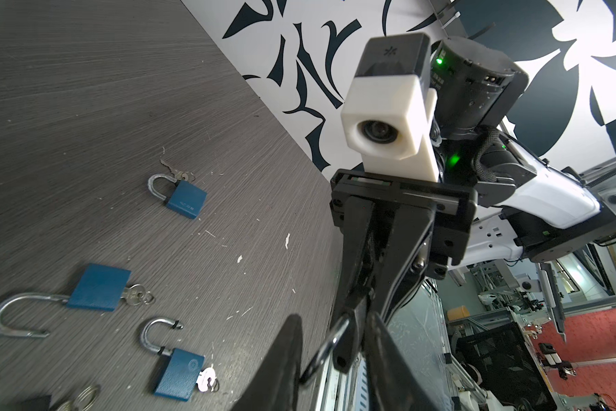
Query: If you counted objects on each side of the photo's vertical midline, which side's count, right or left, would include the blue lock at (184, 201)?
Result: left
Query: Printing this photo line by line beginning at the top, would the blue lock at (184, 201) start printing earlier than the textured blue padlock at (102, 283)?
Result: yes
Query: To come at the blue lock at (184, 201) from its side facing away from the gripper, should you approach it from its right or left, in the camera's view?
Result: left
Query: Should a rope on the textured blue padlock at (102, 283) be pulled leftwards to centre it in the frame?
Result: no
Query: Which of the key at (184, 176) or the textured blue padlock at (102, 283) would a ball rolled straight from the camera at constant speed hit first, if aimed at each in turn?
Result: the textured blue padlock
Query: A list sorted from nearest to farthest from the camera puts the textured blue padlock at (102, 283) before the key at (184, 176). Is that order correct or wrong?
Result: correct
